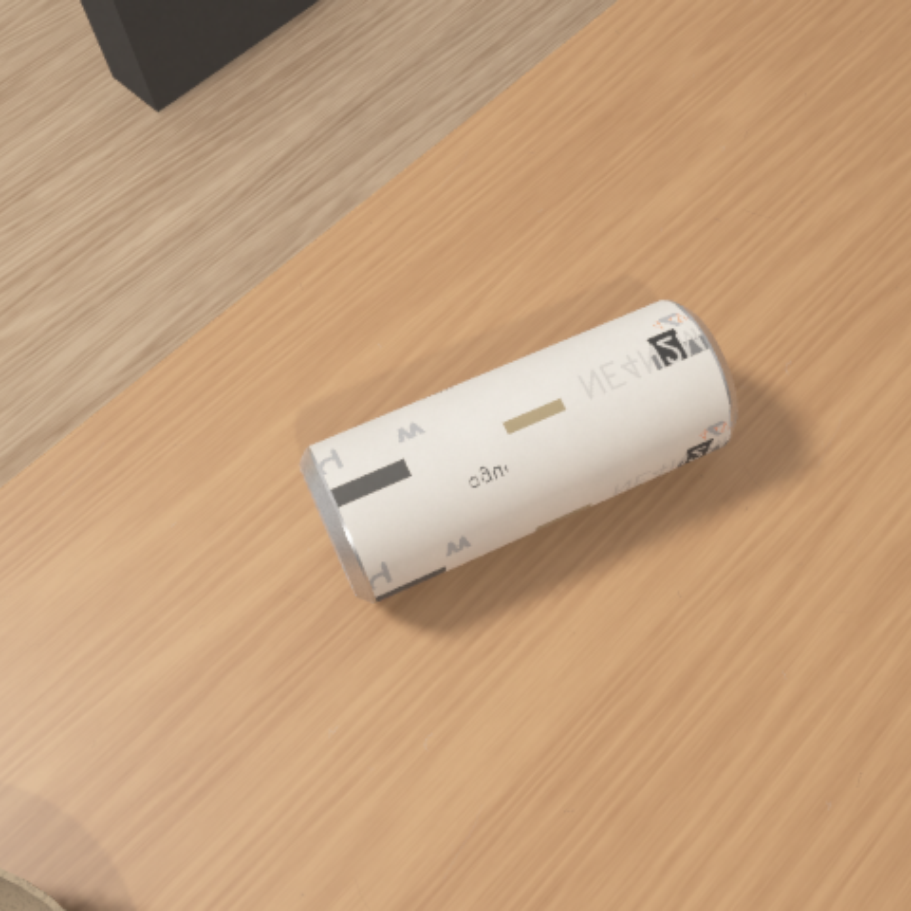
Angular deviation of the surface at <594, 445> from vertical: 45°
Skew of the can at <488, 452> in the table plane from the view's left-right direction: 24°
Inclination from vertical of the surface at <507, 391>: 75°
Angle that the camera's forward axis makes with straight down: 29°
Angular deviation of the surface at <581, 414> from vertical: 67°
